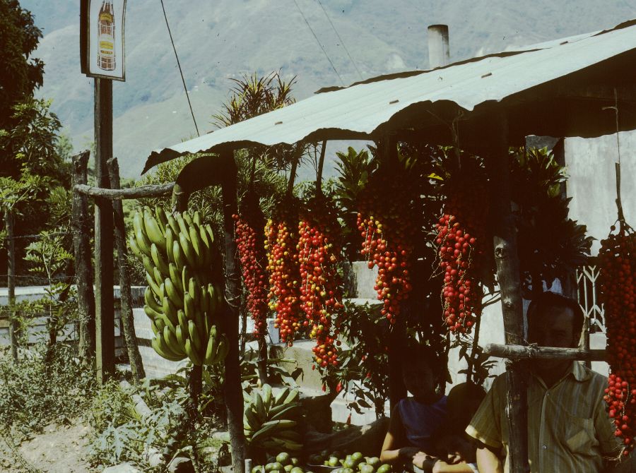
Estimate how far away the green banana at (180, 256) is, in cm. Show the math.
Opposite edges: (173, 241), (182, 267)
Physical span ≈ 16.6 cm
Span in the image = √((182 − 173)² + (267 − 241)²) = 28 px
Focal length ≈ 640 px
Distance = focal length × physical span ÷ span in the image = 640 × 16.6 ÷ 28 = 379.4 cm
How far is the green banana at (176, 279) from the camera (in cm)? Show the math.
Opposite edges: (174, 263), (177, 290)
Physical span ≈ 16.2 cm
Span in the image = √((177 − 174)² + (290 − 263)²) = 27 px
Distance = focal length × physical span ÷ span in the image = 640 × 16.2 ÷ 27 = 384.0 cm
